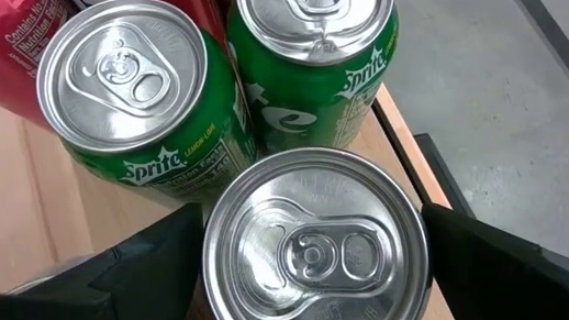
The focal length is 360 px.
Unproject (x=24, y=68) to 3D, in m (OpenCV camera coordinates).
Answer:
(-0.111, -0.039, 0.153)

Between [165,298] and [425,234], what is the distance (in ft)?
0.22

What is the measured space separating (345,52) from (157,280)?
83mm

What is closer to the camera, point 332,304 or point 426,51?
point 332,304

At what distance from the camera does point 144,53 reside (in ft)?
0.37

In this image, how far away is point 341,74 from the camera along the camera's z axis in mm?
117

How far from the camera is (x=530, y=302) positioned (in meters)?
0.07

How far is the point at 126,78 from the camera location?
0.11 meters

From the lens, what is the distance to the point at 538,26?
1370mm

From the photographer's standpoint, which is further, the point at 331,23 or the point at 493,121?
the point at 493,121

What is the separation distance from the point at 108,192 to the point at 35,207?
78mm

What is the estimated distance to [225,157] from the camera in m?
0.14

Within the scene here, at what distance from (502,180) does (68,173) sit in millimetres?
1277

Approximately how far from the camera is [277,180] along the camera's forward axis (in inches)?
3.80

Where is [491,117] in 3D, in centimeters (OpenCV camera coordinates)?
(74.6, -15.4, 127.3)

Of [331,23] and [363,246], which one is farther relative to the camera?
[331,23]

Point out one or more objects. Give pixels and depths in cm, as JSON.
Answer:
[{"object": "silver can", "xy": [315, 254], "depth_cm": 9.1}]

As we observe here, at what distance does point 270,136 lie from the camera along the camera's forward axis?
0.17 metres
